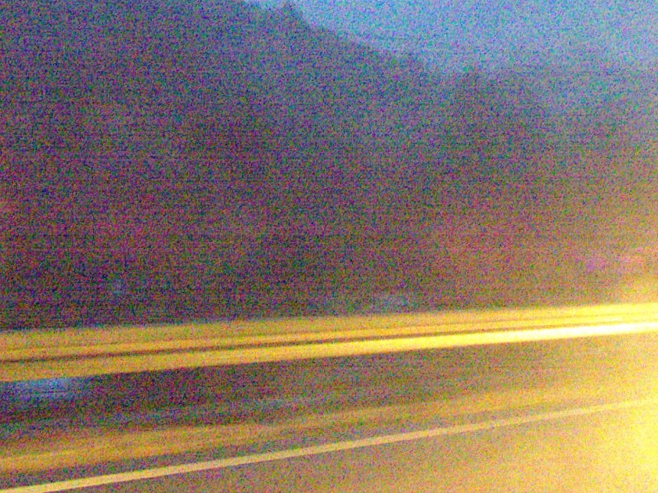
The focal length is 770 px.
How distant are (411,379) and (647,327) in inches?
352

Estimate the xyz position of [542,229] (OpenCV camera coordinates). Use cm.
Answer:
(700, -56, 2515)

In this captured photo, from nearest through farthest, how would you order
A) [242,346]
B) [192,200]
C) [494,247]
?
[242,346] < [192,200] < [494,247]

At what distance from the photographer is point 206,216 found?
1944 cm

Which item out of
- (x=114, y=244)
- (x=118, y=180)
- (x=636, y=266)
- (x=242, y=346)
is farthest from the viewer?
(x=636, y=266)

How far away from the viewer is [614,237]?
90.4 feet

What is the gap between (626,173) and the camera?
3591 cm

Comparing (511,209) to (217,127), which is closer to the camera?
(217,127)

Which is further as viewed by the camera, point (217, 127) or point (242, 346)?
point (217, 127)

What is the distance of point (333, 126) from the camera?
39293mm

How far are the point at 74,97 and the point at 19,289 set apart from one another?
4.69 meters

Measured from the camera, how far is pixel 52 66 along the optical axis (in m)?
18.9

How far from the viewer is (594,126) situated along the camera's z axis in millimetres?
36871

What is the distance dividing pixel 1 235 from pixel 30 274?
1.14 meters

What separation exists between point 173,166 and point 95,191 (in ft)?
8.07

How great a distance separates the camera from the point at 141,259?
18.5 metres

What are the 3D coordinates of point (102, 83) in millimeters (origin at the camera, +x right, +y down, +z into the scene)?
(-5675, -3914, 19256)

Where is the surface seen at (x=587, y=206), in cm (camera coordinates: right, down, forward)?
(1225, -181, 3635)

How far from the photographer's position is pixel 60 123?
18.6 meters

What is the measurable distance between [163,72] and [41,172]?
12.1ft

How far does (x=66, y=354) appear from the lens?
5.07 m

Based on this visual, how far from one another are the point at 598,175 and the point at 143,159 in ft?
78.2

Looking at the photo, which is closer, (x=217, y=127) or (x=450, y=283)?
(x=217, y=127)
